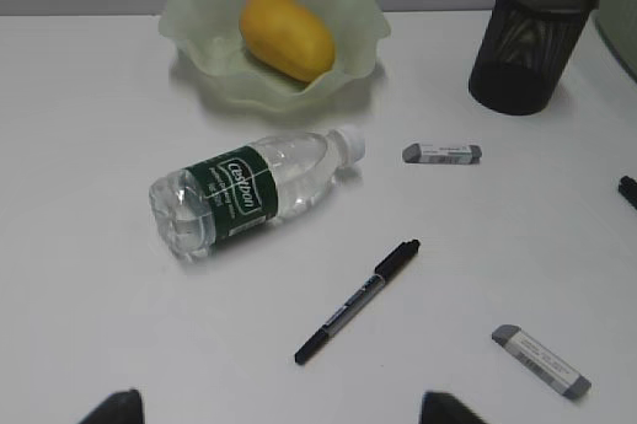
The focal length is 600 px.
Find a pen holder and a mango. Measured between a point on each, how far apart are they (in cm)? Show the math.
Pen holder: pixel (531, 37), depth: about 51.6 cm
Mango: pixel (283, 33), depth: about 55.7 cm
Gap in the image plane: about 21.0 cm
Depth gap = 55.7 - 51.6 = 4.1 cm
Total distance = sqrt(gap in the image plane^2 + depth gap^2) = sqrt(21.0^2 + 4.1^2) = 21.4 cm
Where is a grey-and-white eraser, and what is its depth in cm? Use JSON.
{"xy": [526, 349], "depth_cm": 40.1}
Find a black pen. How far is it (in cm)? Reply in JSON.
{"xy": [406, 251], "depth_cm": 45.2}
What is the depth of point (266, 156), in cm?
43.9
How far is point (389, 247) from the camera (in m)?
0.464
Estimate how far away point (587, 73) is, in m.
0.624
